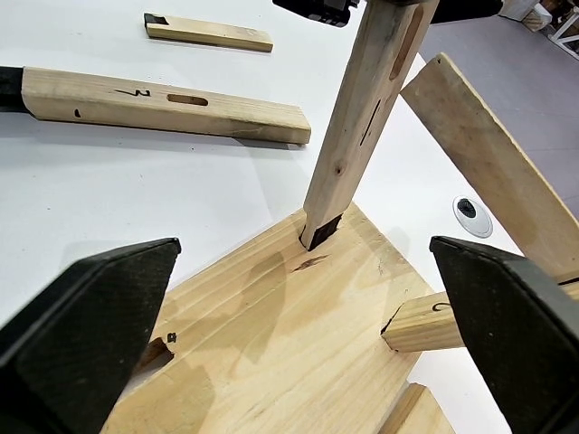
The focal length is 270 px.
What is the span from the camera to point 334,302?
0.196 meters

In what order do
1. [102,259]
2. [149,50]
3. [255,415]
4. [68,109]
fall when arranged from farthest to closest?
[149,50] > [68,109] > [255,415] > [102,259]

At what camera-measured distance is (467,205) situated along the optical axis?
1.160 ft

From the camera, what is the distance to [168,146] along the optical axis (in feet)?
0.783

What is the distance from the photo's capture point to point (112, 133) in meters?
0.225

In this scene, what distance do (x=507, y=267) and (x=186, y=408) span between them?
0.154 metres

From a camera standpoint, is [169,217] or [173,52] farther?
[173,52]

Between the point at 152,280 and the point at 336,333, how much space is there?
5.35 inches

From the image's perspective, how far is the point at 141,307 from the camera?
0.078 metres

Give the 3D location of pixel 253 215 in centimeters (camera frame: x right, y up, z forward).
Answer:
(-3.9, 1.3, 23.5)

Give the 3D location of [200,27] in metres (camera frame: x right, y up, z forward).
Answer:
(-0.112, 0.231, 0.312)

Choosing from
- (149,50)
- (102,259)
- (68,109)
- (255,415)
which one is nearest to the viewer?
(102,259)

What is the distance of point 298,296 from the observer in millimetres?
189

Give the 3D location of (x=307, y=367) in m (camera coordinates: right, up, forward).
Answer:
(0.005, -0.085, 0.169)

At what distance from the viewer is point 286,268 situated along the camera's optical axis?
19.7 centimetres

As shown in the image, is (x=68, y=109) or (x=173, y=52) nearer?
(x=68, y=109)

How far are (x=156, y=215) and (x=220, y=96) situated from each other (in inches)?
5.06

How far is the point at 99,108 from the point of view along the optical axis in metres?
0.211

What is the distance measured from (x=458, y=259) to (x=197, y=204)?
0.193 meters

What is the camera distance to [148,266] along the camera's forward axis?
0.081 meters

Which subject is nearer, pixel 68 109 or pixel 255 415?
pixel 255 415

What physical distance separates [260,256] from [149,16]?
298 mm

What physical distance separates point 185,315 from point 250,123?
0.587 feet
